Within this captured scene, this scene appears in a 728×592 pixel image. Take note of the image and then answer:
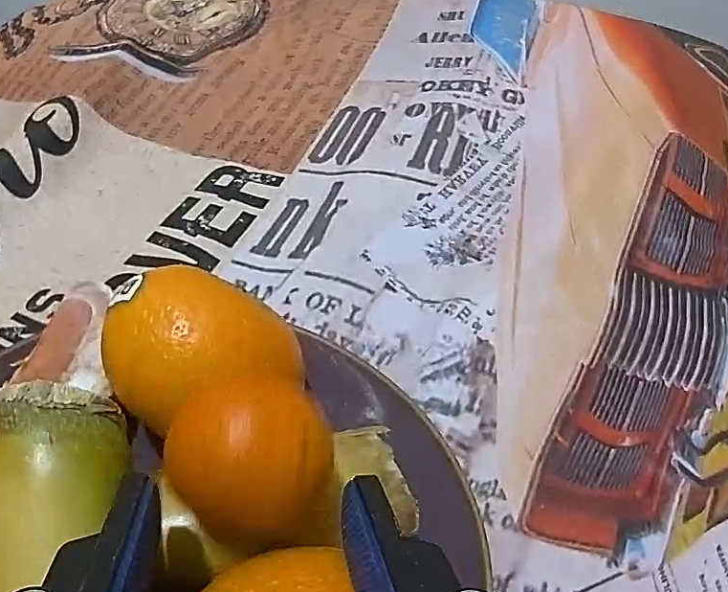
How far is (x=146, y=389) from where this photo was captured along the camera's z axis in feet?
0.49

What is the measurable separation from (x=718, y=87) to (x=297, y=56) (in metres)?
0.30

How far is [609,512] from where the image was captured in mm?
174

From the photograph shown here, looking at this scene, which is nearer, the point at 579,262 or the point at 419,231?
the point at 579,262

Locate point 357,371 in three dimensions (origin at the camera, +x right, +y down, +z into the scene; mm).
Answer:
(-2, 25, 197)

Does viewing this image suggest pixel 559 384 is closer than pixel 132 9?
Yes

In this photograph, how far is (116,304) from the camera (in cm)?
15.7

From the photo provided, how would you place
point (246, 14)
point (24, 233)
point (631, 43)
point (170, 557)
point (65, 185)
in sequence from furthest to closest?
point (246, 14) > point (631, 43) > point (65, 185) > point (24, 233) > point (170, 557)

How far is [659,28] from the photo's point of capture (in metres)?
0.41

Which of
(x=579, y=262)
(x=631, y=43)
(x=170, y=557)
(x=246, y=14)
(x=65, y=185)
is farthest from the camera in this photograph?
(x=246, y=14)

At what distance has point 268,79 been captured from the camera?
0.37 meters

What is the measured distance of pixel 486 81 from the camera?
1.125 ft

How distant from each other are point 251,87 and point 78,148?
11.7 cm

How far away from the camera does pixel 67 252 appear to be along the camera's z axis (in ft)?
0.86

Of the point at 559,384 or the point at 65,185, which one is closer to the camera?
the point at 559,384

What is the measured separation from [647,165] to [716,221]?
4.7cm

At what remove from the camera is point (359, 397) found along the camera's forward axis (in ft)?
0.63

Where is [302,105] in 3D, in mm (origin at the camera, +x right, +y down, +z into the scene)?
(-34, -118, 353)

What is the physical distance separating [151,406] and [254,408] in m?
0.05

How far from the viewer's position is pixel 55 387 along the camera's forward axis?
11.4cm

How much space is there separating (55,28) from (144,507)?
423mm

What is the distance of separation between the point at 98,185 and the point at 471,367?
0.22 m

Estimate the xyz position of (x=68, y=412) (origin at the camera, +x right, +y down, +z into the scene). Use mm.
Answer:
(-62, 24, 111)
